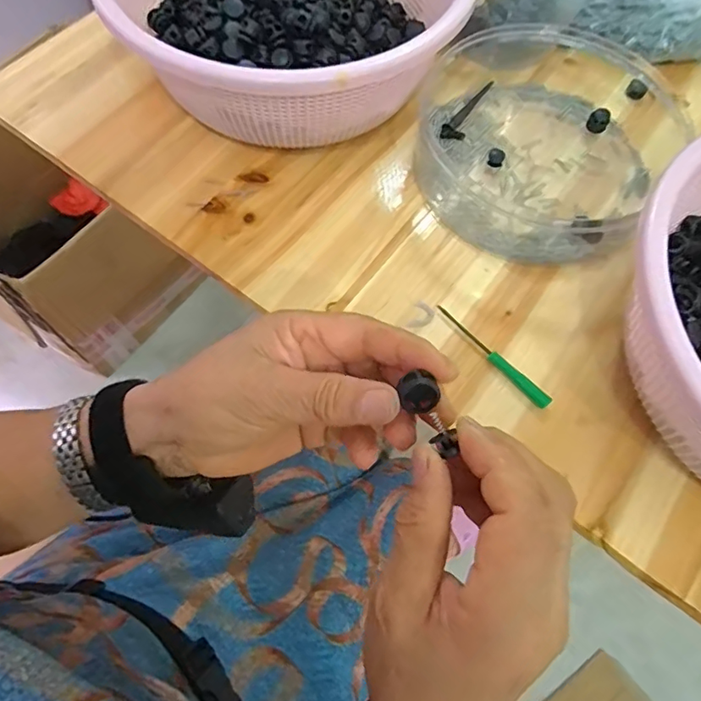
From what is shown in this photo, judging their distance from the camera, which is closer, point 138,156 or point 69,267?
point 138,156

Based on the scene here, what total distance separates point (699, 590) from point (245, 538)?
0.353 metres

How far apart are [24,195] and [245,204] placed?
101.0 cm

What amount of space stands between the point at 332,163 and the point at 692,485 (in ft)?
1.136

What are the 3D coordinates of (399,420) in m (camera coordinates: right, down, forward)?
(0.021, 0.030, 0.226)

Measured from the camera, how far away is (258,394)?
8.98 inches

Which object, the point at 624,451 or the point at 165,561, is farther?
the point at 165,561

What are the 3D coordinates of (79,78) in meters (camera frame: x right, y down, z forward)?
(-0.241, -0.242, 0.469)

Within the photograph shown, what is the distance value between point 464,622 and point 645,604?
0.981 metres

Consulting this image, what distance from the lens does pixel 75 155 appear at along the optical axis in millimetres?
426

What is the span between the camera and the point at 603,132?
17.79 inches

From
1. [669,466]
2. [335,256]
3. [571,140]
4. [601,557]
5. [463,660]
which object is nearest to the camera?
[463,660]

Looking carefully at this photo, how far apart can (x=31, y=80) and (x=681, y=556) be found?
2.027ft

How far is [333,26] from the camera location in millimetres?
407

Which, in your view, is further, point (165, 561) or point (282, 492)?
point (282, 492)

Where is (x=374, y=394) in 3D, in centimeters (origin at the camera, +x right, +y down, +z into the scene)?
(1.0, 1.8, 22.1)

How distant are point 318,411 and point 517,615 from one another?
104 mm

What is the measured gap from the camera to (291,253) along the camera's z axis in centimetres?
39.5

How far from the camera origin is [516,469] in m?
0.187

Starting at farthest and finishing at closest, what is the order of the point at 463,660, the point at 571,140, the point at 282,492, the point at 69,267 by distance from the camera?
1. the point at 69,267
2. the point at 282,492
3. the point at 571,140
4. the point at 463,660

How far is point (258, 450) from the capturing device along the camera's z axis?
0.256 meters

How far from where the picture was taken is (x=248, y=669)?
0.401 meters

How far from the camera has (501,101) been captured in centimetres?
46.2
